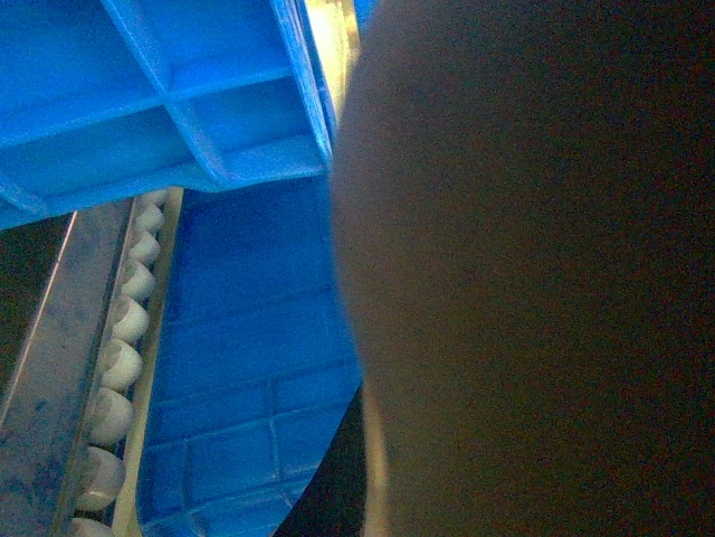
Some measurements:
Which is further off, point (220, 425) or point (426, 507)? Farther: point (220, 425)
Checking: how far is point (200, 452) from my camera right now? 240mm or so.
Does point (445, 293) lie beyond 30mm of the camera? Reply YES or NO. YES
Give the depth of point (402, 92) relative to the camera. 63mm.
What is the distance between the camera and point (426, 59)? Looks like 61mm.
